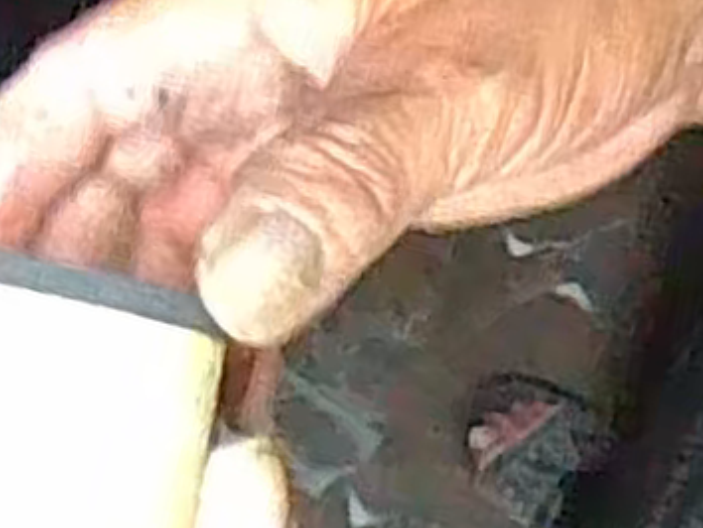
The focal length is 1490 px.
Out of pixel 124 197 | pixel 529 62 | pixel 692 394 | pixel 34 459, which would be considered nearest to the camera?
pixel 34 459

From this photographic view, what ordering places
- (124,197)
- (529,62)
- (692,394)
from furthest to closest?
(692,394) → (124,197) → (529,62)

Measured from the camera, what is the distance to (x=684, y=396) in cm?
36.2

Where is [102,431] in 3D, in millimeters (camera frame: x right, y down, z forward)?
(-39, 26, 229)

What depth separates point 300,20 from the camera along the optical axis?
262mm

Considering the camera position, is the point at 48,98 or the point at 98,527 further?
the point at 48,98

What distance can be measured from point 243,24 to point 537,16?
0.052m

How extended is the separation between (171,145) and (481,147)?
72 mm

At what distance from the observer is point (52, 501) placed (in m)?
0.225

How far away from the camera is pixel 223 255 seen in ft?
0.736

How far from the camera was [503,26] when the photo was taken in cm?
24.8

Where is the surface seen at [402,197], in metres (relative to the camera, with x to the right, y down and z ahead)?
(0.008, -0.011, 0.236)

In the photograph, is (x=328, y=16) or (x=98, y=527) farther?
(x=328, y=16)

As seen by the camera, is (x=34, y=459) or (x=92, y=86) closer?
(x=34, y=459)

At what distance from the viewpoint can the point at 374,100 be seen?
0.245m

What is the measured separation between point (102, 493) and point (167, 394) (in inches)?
0.72

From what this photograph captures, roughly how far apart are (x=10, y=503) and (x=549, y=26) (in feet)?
0.384

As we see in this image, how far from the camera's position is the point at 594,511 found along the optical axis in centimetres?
36.6

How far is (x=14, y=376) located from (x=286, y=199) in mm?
50

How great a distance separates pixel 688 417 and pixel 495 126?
141 millimetres

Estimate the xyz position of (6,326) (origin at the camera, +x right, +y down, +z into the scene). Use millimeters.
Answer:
(-53, 10, 225)

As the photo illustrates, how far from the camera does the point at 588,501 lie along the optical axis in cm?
36.6

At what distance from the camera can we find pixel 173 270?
309 millimetres
